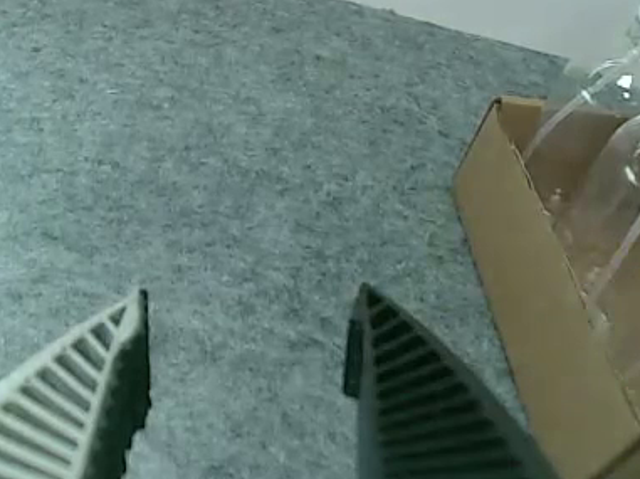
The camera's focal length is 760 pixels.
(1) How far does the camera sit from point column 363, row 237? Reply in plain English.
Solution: From the viewpoint of this photo, point column 363, row 237 is 32 centimeters away.
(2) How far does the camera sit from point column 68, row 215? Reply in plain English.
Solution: From the viewpoint of this photo, point column 68, row 215 is 29 centimeters away.
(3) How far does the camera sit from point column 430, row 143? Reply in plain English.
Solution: From the viewpoint of this photo, point column 430, row 143 is 39 centimeters away.
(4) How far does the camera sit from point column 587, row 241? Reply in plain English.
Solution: From the viewpoint of this photo, point column 587, row 241 is 27 centimeters away.
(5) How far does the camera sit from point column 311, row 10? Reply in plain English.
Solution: From the viewpoint of this photo, point column 311, row 10 is 45 centimeters away.
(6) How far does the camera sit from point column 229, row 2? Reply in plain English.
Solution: From the viewpoint of this photo, point column 229, row 2 is 44 centimeters away.
